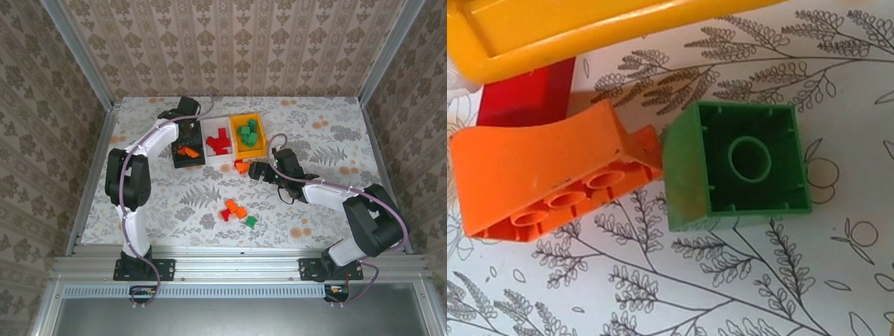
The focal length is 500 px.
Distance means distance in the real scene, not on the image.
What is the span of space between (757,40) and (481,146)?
9.8cm

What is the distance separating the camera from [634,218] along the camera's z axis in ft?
0.56

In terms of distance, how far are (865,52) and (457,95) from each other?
0.467 feet

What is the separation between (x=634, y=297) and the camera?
16.4cm

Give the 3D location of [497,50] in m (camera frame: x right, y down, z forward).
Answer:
(-0.059, -0.040, 0.162)

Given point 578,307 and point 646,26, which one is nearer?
point 646,26

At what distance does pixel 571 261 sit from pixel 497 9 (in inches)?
3.55

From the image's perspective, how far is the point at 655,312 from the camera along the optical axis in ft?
0.53

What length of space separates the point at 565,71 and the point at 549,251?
0.223 ft

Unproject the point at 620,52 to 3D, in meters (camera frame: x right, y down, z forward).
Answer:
(-0.019, -0.044, 0.185)

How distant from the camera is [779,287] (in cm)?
14.7

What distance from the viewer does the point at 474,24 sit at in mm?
158

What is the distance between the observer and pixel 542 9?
15.2 cm

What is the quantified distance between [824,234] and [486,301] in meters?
0.13

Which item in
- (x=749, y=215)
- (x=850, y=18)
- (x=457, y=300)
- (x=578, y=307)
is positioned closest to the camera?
(x=749, y=215)

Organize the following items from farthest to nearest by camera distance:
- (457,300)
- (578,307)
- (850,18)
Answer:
(457,300)
(578,307)
(850,18)

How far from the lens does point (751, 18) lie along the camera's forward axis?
0.543ft

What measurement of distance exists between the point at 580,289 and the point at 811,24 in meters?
0.12

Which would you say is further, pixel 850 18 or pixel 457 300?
pixel 457 300

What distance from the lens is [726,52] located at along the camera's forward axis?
0.548 feet

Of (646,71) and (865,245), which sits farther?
(646,71)

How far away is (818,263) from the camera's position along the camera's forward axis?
144mm

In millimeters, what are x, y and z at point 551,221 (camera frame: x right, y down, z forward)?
(-43, 19, 179)
